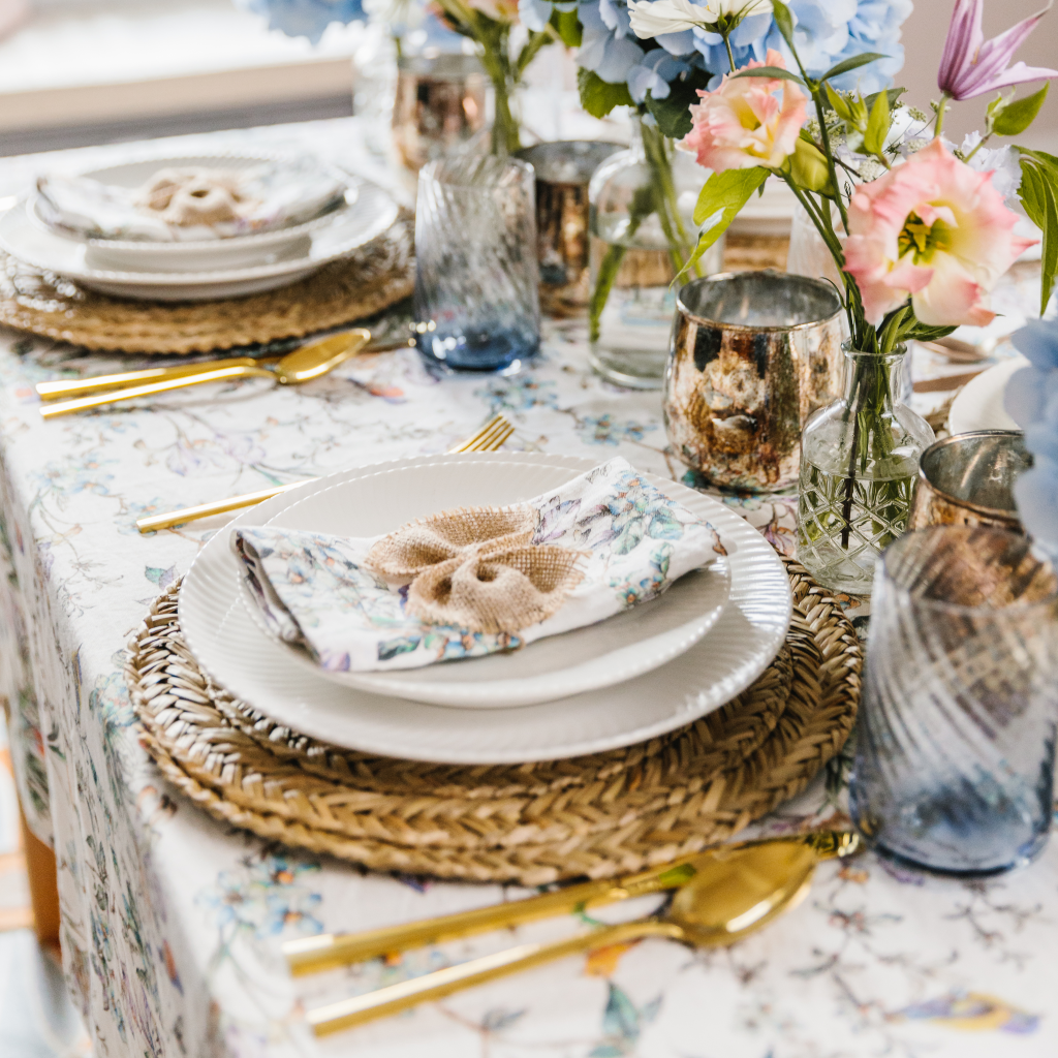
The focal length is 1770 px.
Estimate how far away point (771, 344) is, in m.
0.945
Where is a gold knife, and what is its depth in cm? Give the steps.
Location: (532, 907)
Endpoints: (287, 962), (853, 835)
Span in pixels = √((853 − 287)² + (962 − 835)²) = 580 px
True span ≈ 22.3 cm
Depth = focal length × true span / span in pixels = 1770 × 22.3 / 580 = 68.1 cm
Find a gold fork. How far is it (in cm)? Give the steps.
Location: (234, 503)
Endpoints: (138, 529), (514, 428)
Span in pixels = √((514 − 138)² + (529 − 428)²) = 389 px
True span ≈ 21.3 cm
Depth = focal length × true span / span in pixels = 1770 × 21.3 / 389 = 96.9 cm
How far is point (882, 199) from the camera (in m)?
0.702
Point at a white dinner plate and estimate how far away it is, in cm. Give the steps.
Location: (489, 728)
Endpoints: (188, 644), (781, 644)
Span in pixels = 781 − 188 = 593 px
True span ≈ 25.1 cm
Depth = focal length × true span / span in pixels = 1770 × 25.1 / 593 = 74.9 cm
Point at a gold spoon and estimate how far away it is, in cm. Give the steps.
Location: (687, 920)
Endpoints: (314, 1025), (856, 843)
Span in pixels = √((856 − 314)² + (1025 − 843)²) = 572 px
True span ≈ 22.0 cm
Depth = focal length × true span / span in pixels = 1770 × 22.0 / 572 = 68.1 cm
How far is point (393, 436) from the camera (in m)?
1.070
